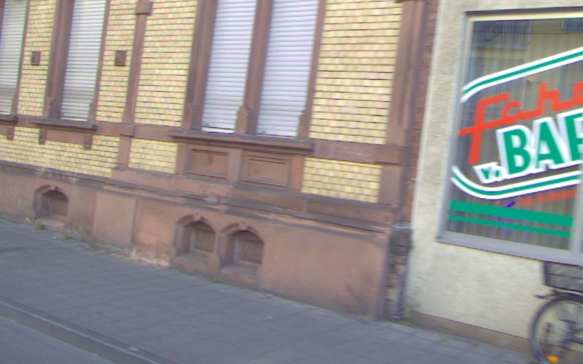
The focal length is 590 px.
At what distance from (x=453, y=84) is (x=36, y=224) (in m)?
7.33

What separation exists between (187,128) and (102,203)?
176 cm

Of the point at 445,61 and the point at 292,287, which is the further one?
the point at 292,287

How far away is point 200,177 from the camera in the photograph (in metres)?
7.97

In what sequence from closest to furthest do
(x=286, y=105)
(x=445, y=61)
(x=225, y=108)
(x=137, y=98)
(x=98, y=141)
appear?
(x=445, y=61), (x=286, y=105), (x=225, y=108), (x=137, y=98), (x=98, y=141)

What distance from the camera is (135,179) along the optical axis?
342 inches

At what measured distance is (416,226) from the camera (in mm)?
6170

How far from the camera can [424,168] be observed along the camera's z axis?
20.2 ft

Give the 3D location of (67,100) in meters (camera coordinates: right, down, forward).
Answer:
(-3.65, -1.29, 10.55)

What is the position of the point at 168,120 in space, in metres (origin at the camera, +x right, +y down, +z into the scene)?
(-1.64, -0.81, 8.47)

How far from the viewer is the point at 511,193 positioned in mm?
5594

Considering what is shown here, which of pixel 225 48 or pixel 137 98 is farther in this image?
pixel 137 98

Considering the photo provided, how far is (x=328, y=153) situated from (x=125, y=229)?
3379 mm

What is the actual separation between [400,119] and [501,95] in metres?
1.07

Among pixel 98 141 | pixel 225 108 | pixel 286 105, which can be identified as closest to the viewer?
pixel 286 105

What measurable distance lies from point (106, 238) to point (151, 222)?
951mm

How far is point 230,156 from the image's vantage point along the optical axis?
767 centimetres

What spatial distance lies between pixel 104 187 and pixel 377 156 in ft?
14.7

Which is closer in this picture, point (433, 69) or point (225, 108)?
point (433, 69)

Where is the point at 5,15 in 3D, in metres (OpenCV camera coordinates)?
(-5.23, -2.98, 12.03)

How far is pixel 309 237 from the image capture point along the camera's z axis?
6.60m

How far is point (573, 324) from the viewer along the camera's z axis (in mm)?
4647

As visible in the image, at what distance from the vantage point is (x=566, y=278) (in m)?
4.82
